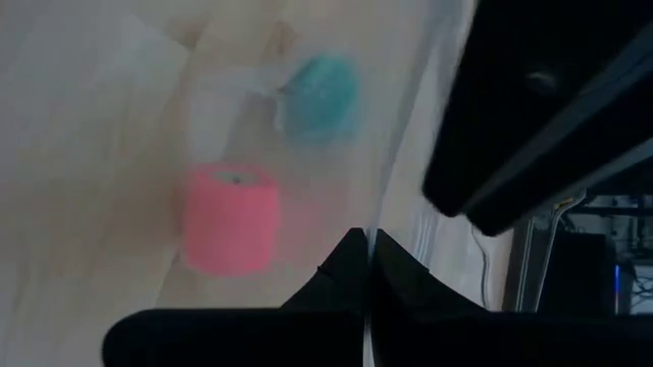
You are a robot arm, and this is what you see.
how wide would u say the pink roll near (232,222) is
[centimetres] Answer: around 7.0 cm
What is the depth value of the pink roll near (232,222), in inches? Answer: around 9.1 in
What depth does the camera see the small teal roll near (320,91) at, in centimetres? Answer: around 28.4 cm
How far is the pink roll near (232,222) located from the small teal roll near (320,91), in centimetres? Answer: around 13.4 cm
